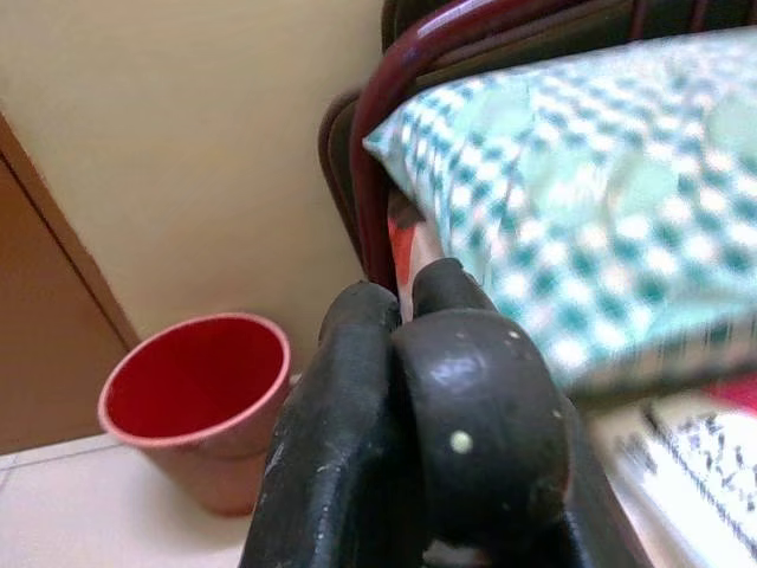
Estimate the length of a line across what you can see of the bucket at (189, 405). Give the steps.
Real size ≈ 27.1 cm
Edge pixels: (169, 476), (217, 315)
Apparent size = √((217 − 169)² + (476 − 315)²) = 168 px
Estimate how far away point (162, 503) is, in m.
0.899
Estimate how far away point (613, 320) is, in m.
0.261
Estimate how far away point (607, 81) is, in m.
0.415
